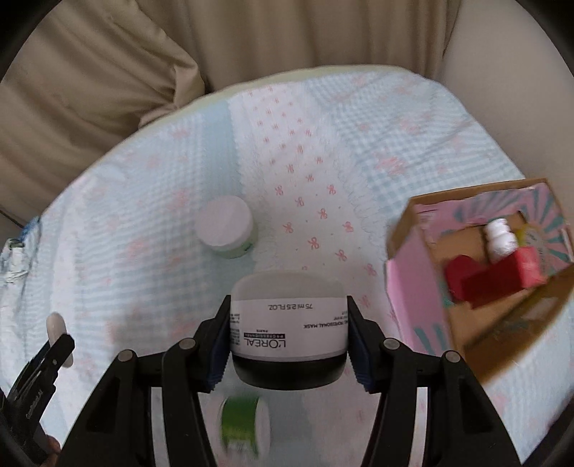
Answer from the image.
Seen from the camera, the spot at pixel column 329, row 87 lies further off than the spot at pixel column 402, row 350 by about 33.3 cm.
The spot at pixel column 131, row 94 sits 41.6 cm from the camera.
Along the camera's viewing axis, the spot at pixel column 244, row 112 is 39.7 cm out.
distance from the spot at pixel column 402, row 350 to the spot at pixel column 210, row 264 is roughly 25.5 cm
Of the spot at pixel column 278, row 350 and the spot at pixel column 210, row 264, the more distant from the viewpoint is the spot at pixel column 210, row 264.
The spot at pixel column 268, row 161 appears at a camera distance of 33.0 cm.
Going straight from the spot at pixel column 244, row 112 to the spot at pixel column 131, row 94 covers 42.0 cm.
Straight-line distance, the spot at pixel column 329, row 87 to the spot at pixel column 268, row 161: 26.7 cm.
